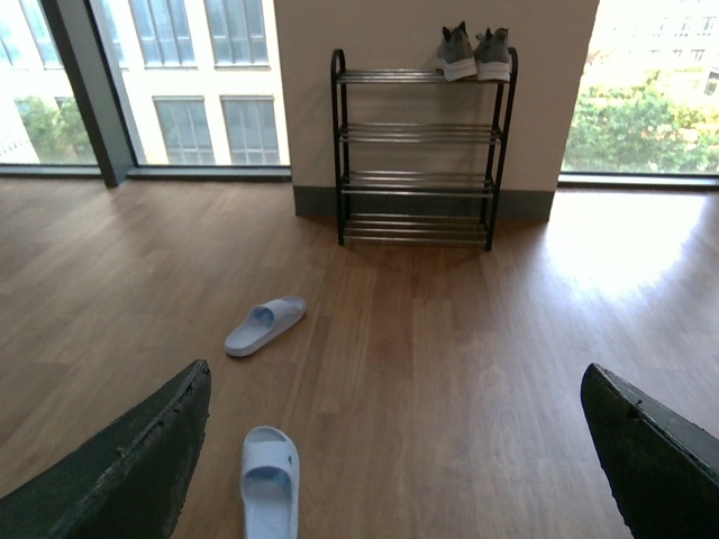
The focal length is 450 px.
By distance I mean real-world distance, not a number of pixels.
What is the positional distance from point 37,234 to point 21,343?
617mm

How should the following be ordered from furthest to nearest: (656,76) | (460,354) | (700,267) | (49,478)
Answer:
(656,76) → (700,267) → (460,354) → (49,478)

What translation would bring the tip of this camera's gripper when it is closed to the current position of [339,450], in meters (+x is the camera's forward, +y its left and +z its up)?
(0.706, 0.044, -0.296)

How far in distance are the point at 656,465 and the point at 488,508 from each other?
742mm

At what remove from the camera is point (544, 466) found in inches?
30.58

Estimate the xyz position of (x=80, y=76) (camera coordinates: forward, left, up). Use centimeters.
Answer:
(165.8, 104.6, 74.2)

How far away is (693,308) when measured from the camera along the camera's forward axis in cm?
116.4

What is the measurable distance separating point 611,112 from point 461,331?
126.7 cm

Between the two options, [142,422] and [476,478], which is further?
[476,478]

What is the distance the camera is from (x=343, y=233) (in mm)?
1454

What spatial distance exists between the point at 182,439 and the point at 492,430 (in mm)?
852

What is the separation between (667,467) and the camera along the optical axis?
0.075 meters

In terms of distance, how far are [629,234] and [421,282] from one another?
798mm

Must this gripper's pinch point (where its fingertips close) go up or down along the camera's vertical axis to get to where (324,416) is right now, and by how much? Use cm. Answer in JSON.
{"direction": "down", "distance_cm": 25.3}

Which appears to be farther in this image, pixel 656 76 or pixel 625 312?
pixel 656 76

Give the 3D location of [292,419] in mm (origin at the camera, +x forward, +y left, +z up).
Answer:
(865, 130, -280)

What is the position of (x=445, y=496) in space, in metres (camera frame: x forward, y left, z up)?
(0.733, -0.141, -0.366)

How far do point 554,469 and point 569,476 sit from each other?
0.080 ft

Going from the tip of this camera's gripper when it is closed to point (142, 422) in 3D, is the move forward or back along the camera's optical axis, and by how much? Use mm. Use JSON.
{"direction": "back", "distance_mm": 24}

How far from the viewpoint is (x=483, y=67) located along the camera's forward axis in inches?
46.76

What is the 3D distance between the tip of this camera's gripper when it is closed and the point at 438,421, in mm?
818

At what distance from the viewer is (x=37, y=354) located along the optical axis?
1.006m

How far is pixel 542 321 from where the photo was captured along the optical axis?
1114 mm

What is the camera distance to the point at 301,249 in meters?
1.422

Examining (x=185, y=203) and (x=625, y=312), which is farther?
(x=185, y=203)

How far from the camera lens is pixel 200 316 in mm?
1130

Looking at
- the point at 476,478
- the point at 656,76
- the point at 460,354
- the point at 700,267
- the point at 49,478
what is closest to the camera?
the point at 49,478
